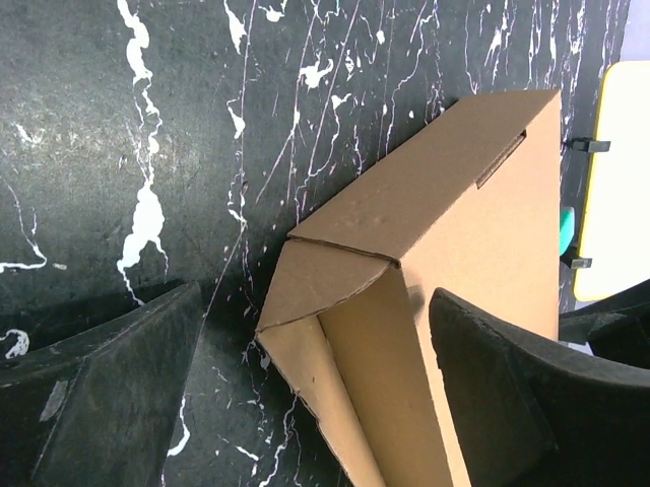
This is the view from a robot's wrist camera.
Q1. Is the gripper going to be short of the box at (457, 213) even after moving 0.02 m in the direction it points? Return a boolean.
A1. True

Q2. In which direction and by how much should the end effector translate sideways to align with the box (meters)? Tell me briefly.
A2. From here, 0.058 m to the right.

